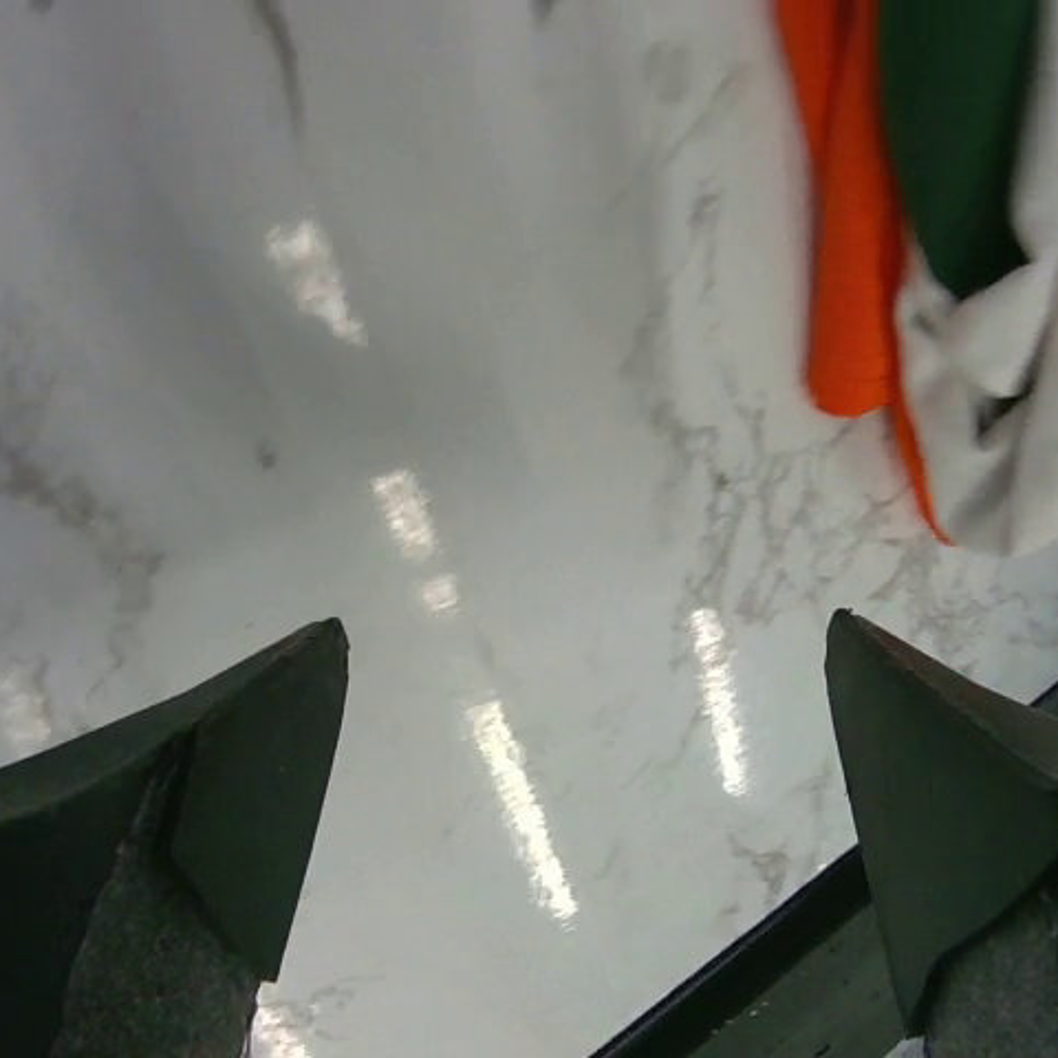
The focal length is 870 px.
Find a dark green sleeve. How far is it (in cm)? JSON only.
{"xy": [955, 56], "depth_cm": 17.2}
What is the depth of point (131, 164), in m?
0.138
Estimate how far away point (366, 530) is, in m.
0.182
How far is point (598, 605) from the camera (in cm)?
22.3
